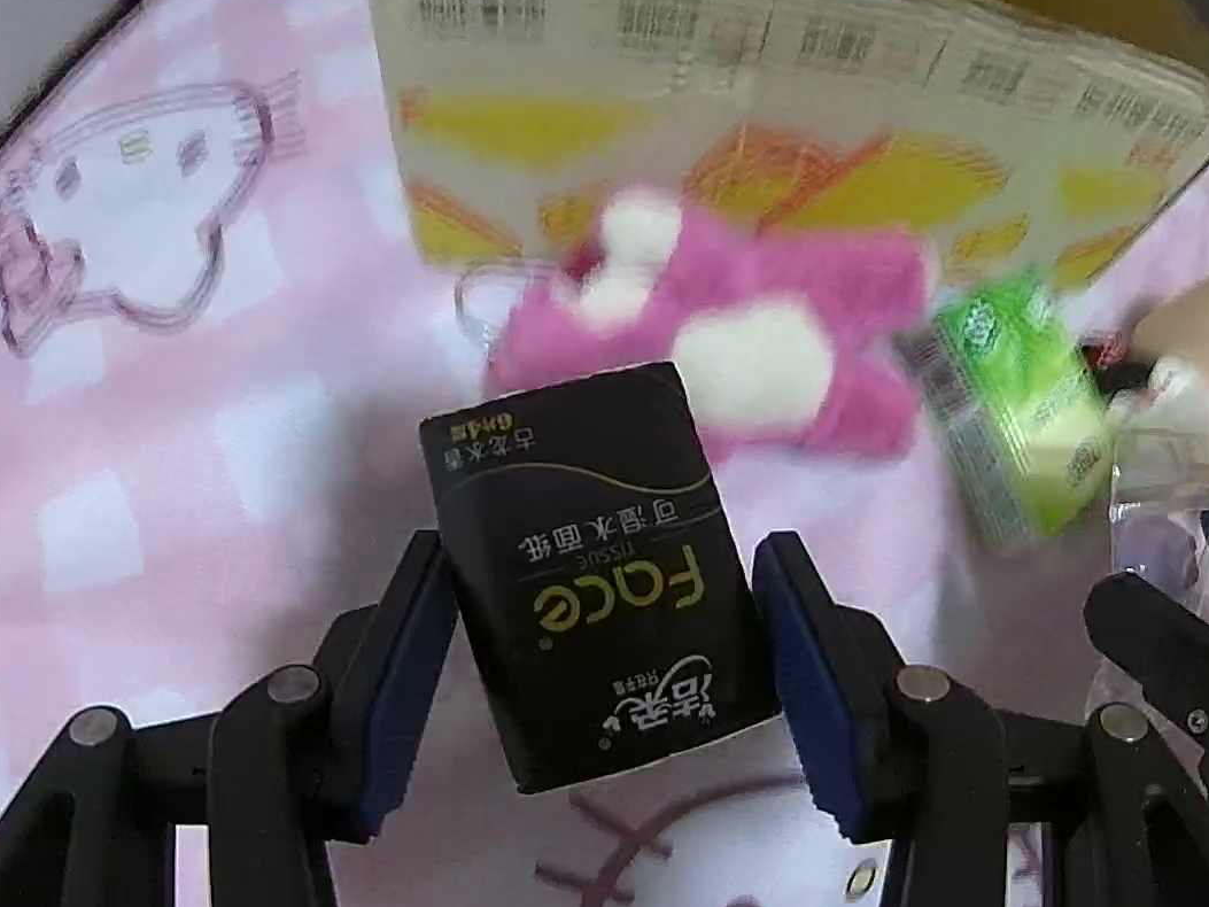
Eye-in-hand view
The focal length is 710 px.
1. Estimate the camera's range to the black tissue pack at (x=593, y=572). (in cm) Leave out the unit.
10.4
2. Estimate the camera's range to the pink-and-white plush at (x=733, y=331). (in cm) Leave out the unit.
16.6
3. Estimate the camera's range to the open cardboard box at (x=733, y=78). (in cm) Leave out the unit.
14.4
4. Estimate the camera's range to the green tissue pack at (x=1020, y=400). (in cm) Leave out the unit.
17.7
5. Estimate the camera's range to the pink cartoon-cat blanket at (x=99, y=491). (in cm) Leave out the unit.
16.7
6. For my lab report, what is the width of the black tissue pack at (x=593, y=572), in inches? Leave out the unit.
1.8
